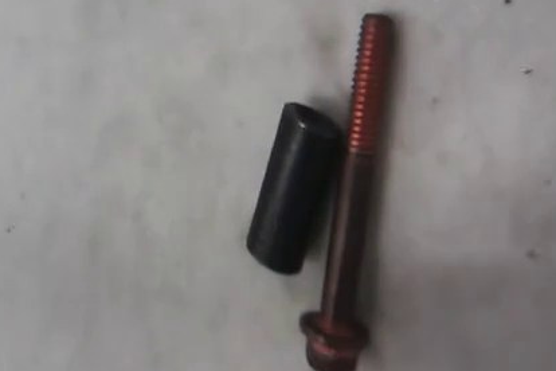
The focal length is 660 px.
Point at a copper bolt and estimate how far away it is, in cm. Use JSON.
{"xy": [349, 187], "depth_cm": 17.8}
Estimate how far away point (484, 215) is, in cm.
16.6
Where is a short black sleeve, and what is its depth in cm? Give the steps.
Location: (292, 187)
Endpoints: (274, 270), (319, 110)
Span in the image = √((319 − 274)² + (270 − 110)²) = 166 px
True span ≈ 4.6 cm
Distance from the camera = focal length × true span / span in the image = 660 × 4.6 / 166 = 18.3 cm
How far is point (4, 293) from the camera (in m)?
0.249
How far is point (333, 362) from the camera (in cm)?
18.9
